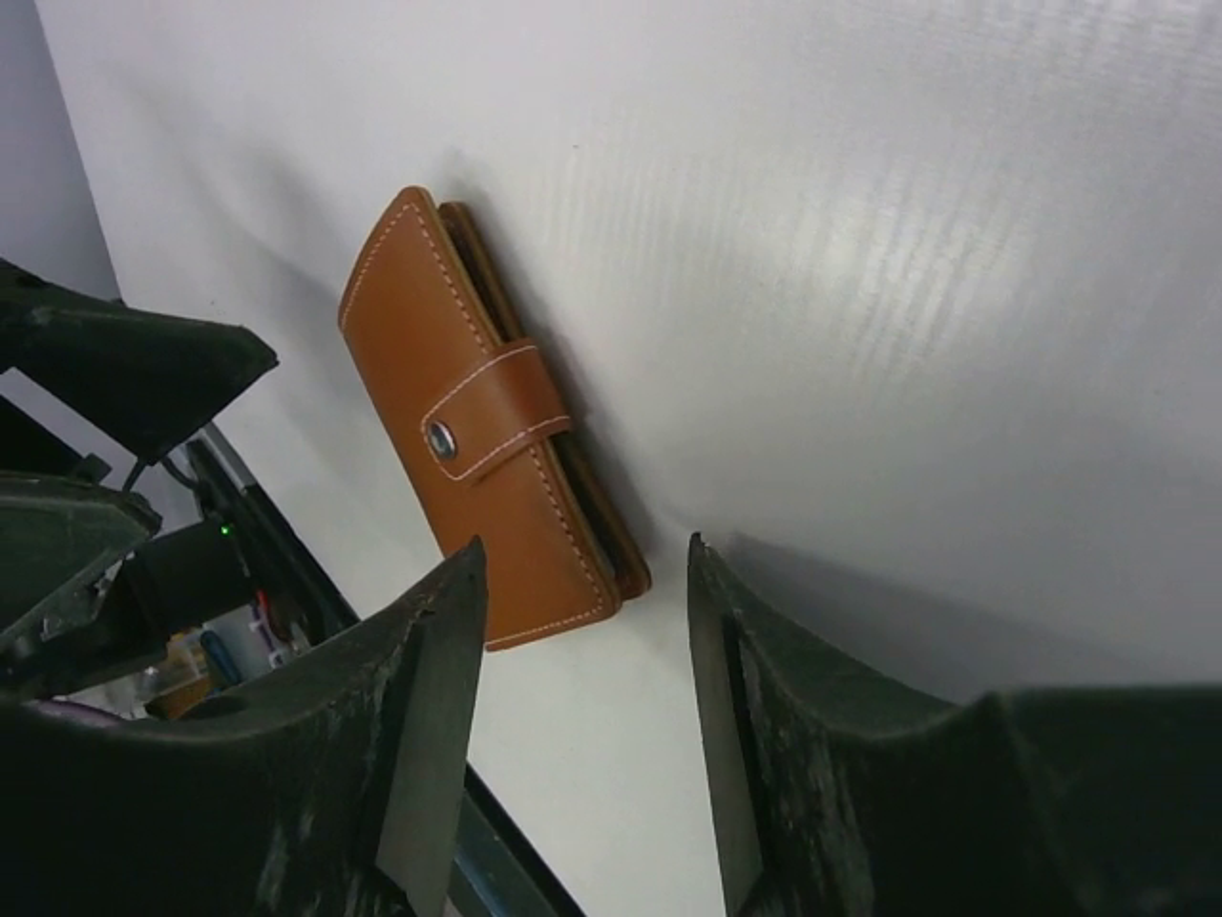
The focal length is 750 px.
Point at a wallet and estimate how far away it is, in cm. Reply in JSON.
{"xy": [461, 386], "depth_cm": 16.6}
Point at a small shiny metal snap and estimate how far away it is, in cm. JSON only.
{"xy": [443, 444], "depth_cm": 17.6}
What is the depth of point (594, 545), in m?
0.16
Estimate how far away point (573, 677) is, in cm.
21.7
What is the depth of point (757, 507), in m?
0.14
